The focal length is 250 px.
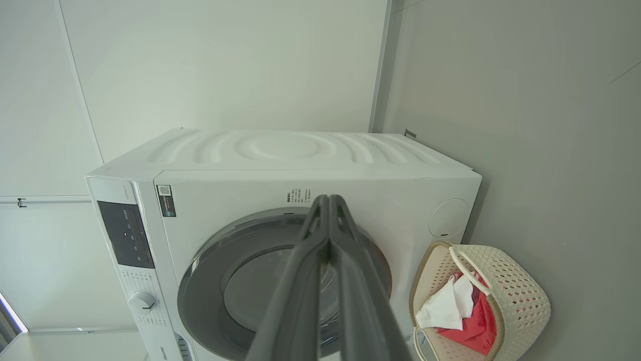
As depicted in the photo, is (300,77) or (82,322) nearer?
(300,77)

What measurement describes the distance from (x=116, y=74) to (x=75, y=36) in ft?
0.48

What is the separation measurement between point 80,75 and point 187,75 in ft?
1.01

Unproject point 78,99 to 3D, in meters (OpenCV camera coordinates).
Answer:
(-0.737, -0.245, 0.726)

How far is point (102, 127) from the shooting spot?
764mm

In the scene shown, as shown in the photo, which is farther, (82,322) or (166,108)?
(82,322)

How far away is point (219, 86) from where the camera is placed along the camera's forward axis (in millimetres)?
777

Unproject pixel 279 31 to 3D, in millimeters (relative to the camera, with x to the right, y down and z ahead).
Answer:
(-123, -456, 759)

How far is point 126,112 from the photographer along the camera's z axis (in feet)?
2.48

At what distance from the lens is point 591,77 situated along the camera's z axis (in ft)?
0.95

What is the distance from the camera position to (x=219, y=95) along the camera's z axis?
0.78 m

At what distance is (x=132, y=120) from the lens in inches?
30.15

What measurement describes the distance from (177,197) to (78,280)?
1052mm

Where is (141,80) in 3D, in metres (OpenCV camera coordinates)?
(-0.538, -0.300, 0.737)

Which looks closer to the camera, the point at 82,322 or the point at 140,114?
the point at 140,114

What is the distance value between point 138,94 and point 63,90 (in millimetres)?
220

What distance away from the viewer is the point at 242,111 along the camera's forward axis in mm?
818

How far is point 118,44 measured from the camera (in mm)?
697

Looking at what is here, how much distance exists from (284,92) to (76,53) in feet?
2.02

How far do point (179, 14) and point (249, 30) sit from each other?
0.20 meters

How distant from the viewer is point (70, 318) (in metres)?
1.02
